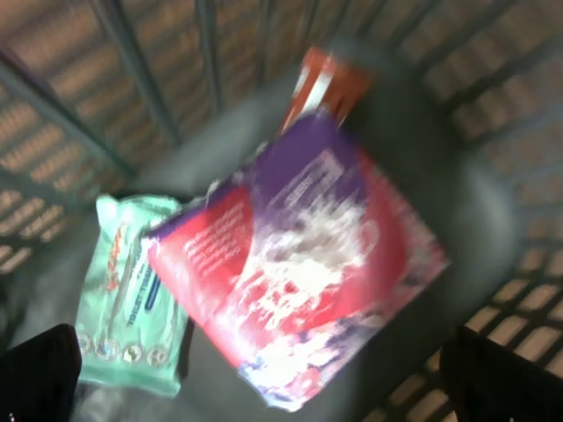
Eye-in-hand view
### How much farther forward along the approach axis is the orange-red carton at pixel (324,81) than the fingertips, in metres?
around 0.227 metres

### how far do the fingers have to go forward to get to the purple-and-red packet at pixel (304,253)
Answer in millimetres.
around 95 millimetres

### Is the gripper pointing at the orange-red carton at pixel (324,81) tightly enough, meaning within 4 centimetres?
no

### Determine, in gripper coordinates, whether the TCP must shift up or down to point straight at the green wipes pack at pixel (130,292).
down

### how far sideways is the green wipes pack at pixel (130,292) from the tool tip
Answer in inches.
left 3.0 inches

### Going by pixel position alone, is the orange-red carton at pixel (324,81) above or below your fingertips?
above

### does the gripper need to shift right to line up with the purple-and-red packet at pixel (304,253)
yes

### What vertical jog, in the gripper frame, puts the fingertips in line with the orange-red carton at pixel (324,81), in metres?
up 0.035 metres

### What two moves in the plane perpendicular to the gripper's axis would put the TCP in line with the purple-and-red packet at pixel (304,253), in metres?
right 0.024 metres, then down 0.033 metres

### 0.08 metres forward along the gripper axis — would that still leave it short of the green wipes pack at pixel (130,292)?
yes

